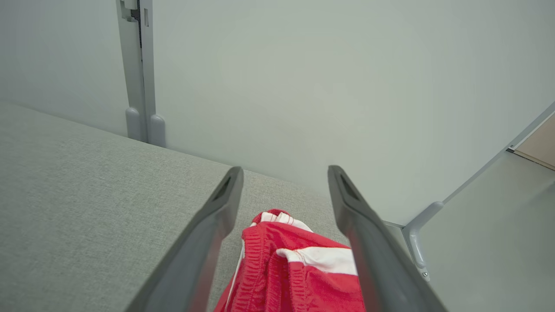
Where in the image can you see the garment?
(295, 268)

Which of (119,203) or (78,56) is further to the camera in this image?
(78,56)

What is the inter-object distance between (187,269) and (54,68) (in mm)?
780

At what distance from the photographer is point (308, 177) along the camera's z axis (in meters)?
0.72

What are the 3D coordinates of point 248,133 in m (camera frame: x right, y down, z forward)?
(-0.083, -0.065, 0.625)

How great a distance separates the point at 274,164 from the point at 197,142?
24.7cm

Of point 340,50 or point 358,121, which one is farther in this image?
point 358,121

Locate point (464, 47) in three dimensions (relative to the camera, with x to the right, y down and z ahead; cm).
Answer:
(41.7, -24.2, 46.0)

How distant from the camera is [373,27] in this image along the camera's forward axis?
0.45 m

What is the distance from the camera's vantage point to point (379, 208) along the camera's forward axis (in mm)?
792

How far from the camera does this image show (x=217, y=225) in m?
0.08

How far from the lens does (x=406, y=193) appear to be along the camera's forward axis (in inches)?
29.18

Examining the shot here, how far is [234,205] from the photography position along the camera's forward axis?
0.09 m

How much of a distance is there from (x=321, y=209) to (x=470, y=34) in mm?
501

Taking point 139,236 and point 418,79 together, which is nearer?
point 139,236

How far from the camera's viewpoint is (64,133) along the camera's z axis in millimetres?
313

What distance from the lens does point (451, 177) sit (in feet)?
2.23

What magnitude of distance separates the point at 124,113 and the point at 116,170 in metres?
0.41
